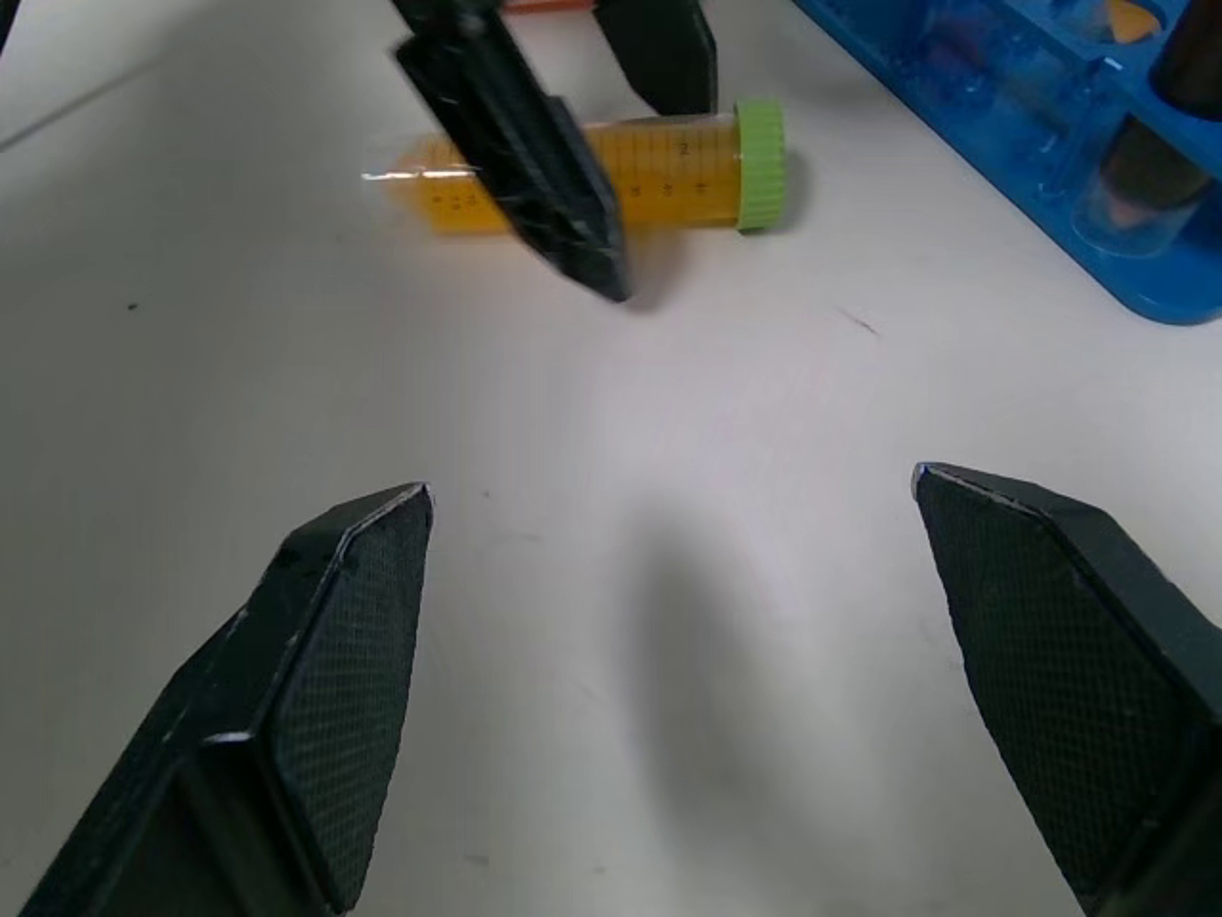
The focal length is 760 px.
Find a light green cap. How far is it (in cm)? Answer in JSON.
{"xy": [760, 123], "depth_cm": 19.7}
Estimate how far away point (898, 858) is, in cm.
12.3
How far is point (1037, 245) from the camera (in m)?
0.215
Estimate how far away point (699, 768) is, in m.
0.138
